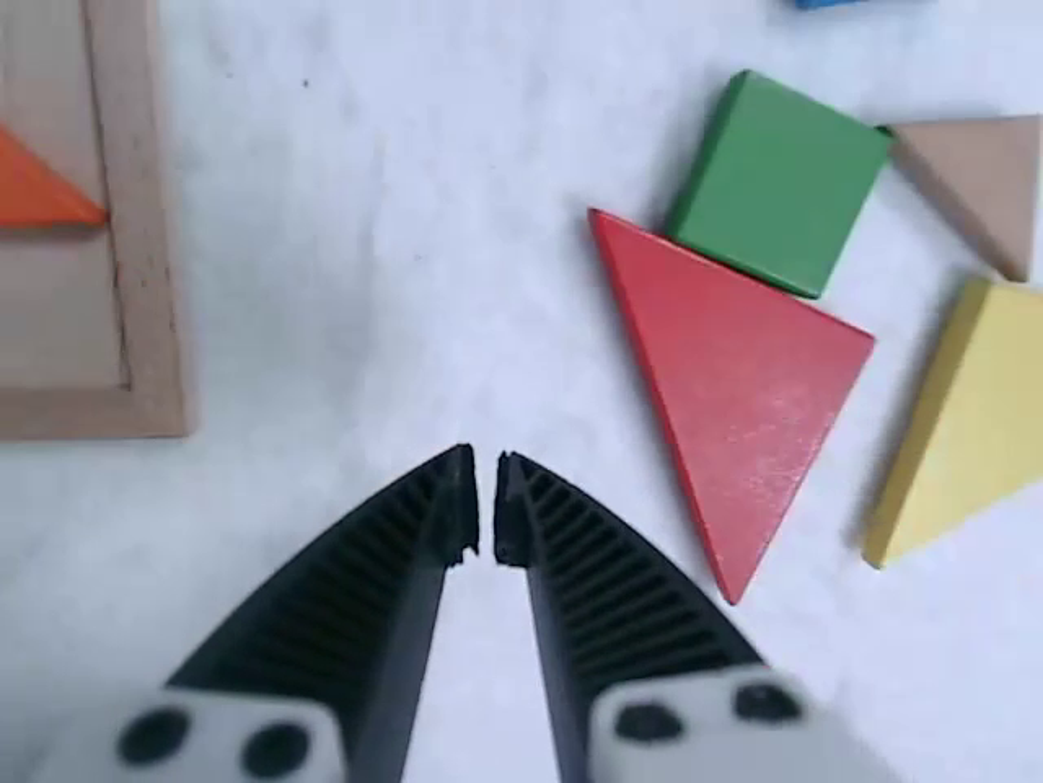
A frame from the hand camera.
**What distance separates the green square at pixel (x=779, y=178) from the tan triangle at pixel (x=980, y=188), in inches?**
It comes to 1.8in.

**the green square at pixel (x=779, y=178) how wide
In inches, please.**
Around 1.4in, I'd say.

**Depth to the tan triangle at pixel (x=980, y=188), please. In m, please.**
It's 0.156m away.

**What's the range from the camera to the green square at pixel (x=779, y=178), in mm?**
It's 151mm away.

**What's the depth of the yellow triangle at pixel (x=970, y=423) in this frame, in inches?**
About 6.5in from the camera.

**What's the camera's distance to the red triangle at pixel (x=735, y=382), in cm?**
That's 15.8cm.

